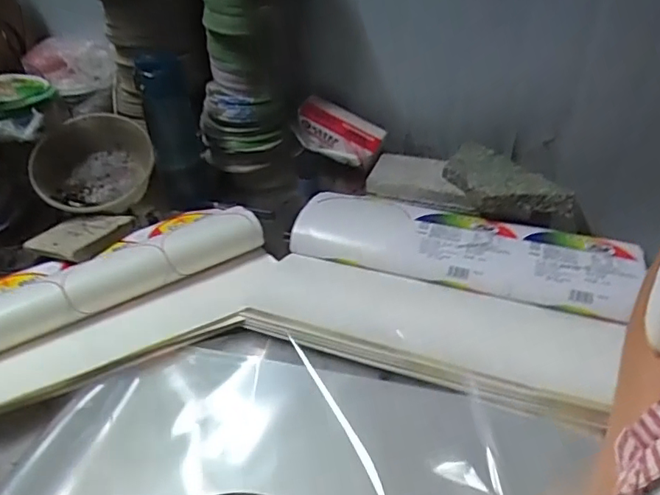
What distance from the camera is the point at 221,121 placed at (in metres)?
0.949

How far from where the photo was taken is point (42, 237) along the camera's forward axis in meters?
0.846

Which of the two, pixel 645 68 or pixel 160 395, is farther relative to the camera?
pixel 645 68

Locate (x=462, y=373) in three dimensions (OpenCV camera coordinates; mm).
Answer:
(152, 144, 617)

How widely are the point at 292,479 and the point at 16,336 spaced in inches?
15.26

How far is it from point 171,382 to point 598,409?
48.2 cm

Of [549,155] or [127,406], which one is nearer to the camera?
[127,406]

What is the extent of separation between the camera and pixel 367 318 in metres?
0.753

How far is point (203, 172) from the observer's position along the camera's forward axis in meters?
0.986

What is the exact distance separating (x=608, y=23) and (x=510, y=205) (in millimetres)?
313

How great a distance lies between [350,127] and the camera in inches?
38.40

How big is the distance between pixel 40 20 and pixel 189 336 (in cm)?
83.8

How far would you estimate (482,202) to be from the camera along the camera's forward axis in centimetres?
80.5

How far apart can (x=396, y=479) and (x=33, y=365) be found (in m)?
0.476

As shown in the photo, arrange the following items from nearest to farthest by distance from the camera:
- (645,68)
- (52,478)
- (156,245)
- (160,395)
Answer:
(52,478)
(160,395)
(156,245)
(645,68)

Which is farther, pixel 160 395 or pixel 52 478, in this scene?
pixel 160 395

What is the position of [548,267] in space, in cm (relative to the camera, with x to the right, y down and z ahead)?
(29.4, 2.7, 72.6)

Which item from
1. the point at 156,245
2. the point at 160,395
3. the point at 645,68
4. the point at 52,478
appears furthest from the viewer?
the point at 645,68

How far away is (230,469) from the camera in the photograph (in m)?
0.574

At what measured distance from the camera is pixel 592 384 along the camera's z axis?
0.710 m

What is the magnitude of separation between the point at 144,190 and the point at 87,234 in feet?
0.656

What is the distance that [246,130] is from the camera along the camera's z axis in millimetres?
939

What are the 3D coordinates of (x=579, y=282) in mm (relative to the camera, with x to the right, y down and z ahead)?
(326, 46, 705)
